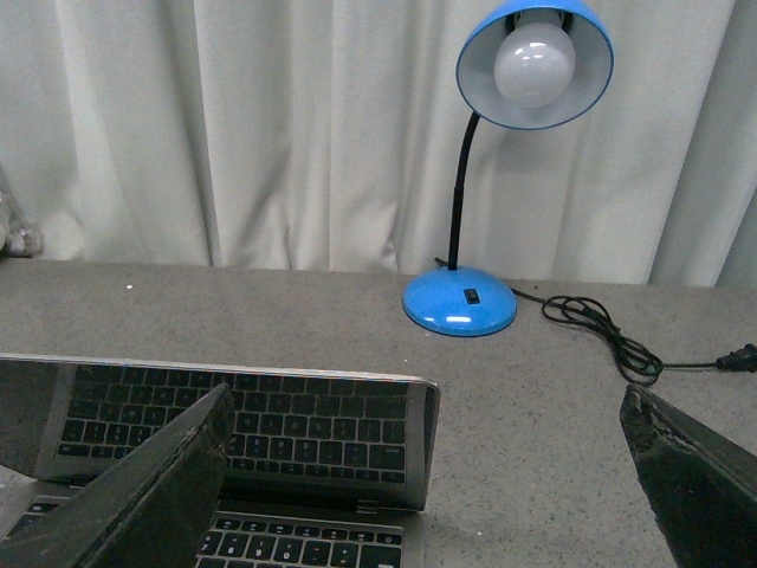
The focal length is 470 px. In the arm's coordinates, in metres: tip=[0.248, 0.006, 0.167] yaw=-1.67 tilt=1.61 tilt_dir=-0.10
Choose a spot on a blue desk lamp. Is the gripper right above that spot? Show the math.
Blue desk lamp: at (535, 60)
Where the gripper would land: below the picture
Offset right in the picture ≈ 0.106 m
Offset up in the picture ≈ 0.305 m
Picture right, in the arm's axes = (cos(yaw), sin(yaw)) = (cos(-1.67), sin(-1.67)) = (-0.099, -0.995)
Picture up, in the arm's axes = (-sin(yaw), cos(yaw)) = (0.995, -0.099)
Move = offset right × picture right + offset up × picture up = 0.106 × (-0.099, -0.995) + 0.305 × (0.995, -0.099) = (0.293, -0.136) m
Target = tip + move = (0.248, 0.006) + (0.293, -0.136) = (0.541, -0.130) m
Distance to move = √(0.293² + (-0.136)²) = 0.323 m
Lined up (within 0.02 m)? 0.323 ≥ 0.02, so no
